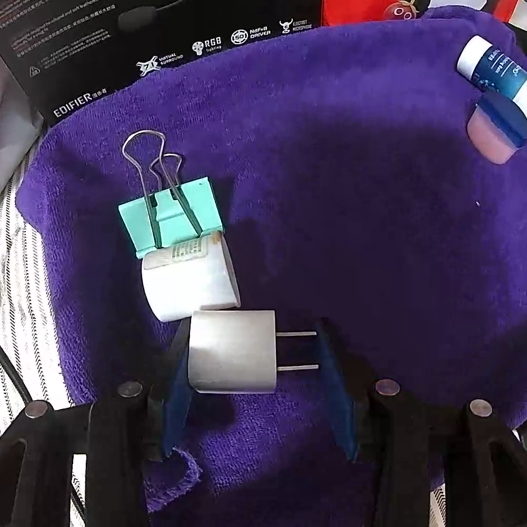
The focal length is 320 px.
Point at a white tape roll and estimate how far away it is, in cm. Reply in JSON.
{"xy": [190, 284], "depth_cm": 10.9}
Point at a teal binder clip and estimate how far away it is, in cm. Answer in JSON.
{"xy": [171, 216], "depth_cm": 13.3}
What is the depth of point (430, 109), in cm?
16.6
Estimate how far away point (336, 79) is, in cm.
17.1
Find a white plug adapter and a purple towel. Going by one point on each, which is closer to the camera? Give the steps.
White plug adapter: pixel (232, 352), depth: about 9.9 cm
Purple towel: pixel (366, 195), depth: about 14.7 cm
Depths: 9.9 < 14.7
Closer to the camera: white plug adapter
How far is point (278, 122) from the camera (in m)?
0.165
